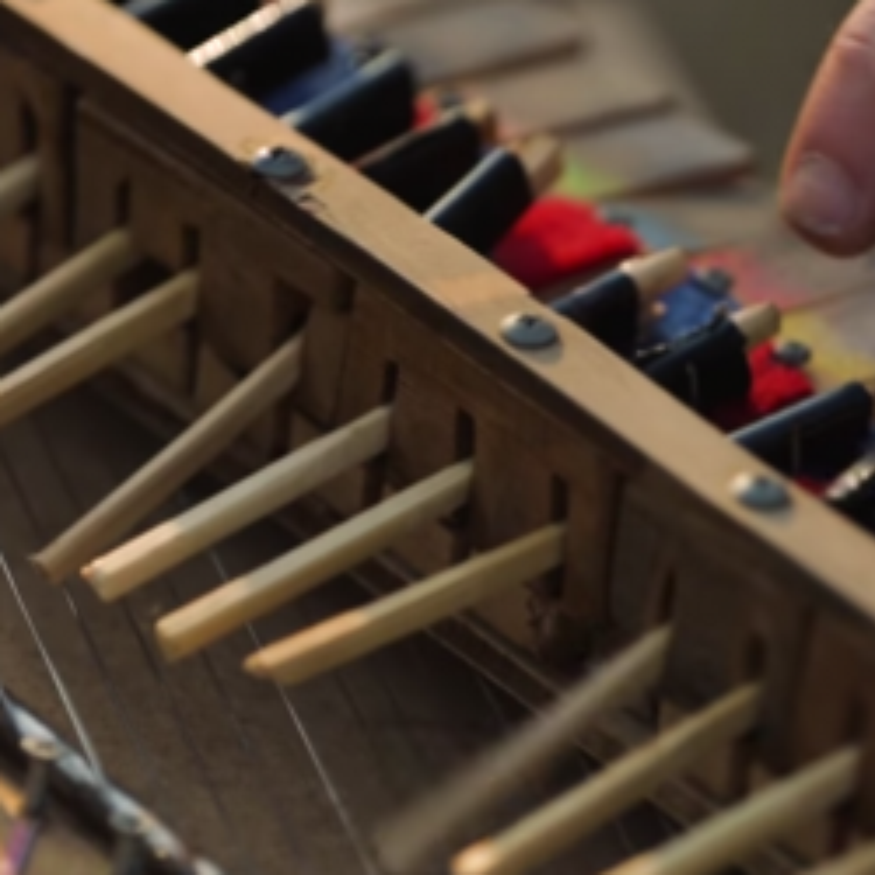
[request] For this image, is the camera closer to the surface at (603,162) or not, when compared with the wooden stick at pixel (407,610)?
[1] No
[2] Yes
[reply] [1]
[request] Range to the surface at (274,372)?
[1] 52.3 inches
[2] 8.7 inches
[3] 28.8 inches
[4] 15.8 inches
[reply] [3]
[request] How far into the scene is the surface at (71,666), counting from the camera?
[1] 54.7 inches
[2] 28.1 inches
[reply] [2]
[request] Can you measure the surface at (71,666) to the wooden stick at pixel (407,610)?
[1] 5.2 inches
[2] 3.2 inches
[reply] [2]
[request] Camera-to-surface at (281,169) range?
[1] 42.5 inches
[2] 28.7 inches
[reply] [2]
[request] How far is the surface at (281,169) from the surface at (274,372)?
[1] 1.5 inches
[2] 2.9 inches
[reply] [1]
